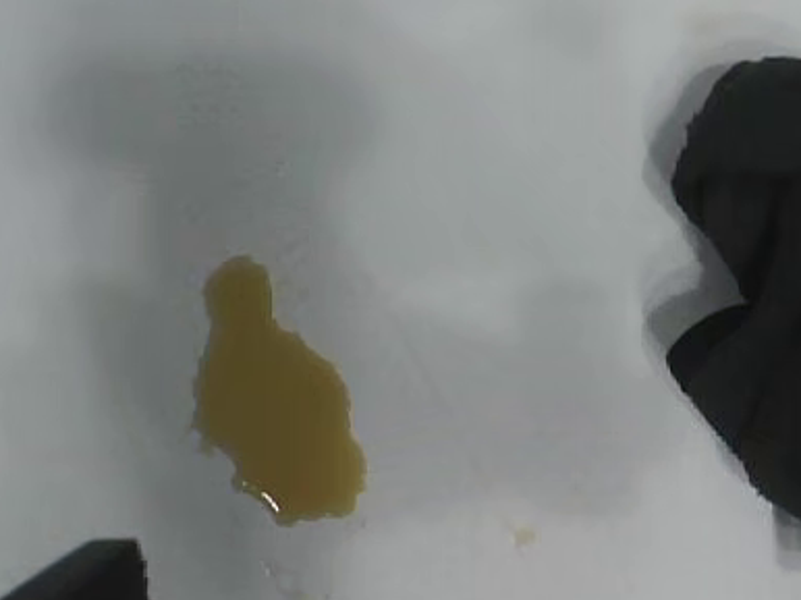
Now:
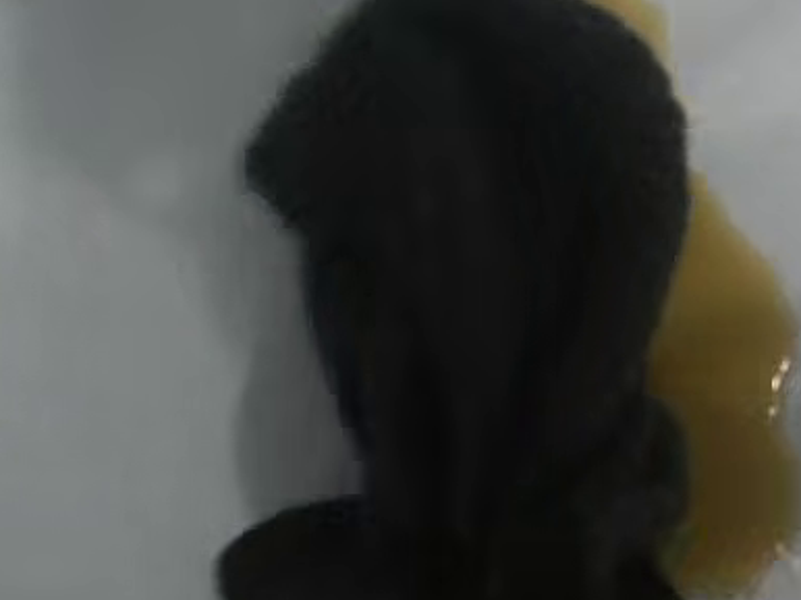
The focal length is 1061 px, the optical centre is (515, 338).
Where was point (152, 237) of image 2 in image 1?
[26, 403]
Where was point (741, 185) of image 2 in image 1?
[288, 317]
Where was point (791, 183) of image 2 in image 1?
[308, 311]
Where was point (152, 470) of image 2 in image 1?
[43, 520]
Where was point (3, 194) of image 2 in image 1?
out of view
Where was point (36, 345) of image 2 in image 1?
out of view
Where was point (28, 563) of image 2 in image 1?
out of view
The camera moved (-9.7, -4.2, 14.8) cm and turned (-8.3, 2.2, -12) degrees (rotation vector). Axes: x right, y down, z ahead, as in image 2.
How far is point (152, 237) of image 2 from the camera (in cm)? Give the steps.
Match in image 1: (26, 403)
Lens distortion: small
Corrected for the turn = (26, 403) rotated by (8.3, -2.2, 12) degrees = (-15, 139)
Shift in x = -15 - 152 = -167 px
Pixels from centre = -15 - 515 = -530 px
Depth = (focal length · move right - pixels from centre · move ahead) / shift = (1061 · (-9.7) - (-530) · 14.8) / (-167) = (-10291.7 - (-7844)) / (-167) = -2447.7 / (-167) = 14.7 cm
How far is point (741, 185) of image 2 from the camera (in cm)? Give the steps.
Match in image 1: (288, 317)
Lens distortion: small
Corrected for the turn = (288, 317) rotated by (8.3, -2.2, 12) degrees = (267, 109)
Shift in x = 267 - 741 = -474 px
Pixels from centre = 267 - 515 = -248 px
Depth = (focal length · move right - pixels from centre · move ahead) / shift = (1061 · (-9.7) - (-248) · 14.8) / (-474) = (-10291.7 - (-3670.4)) / (-474) = -6621.3 / (-474) = 14.0 cm
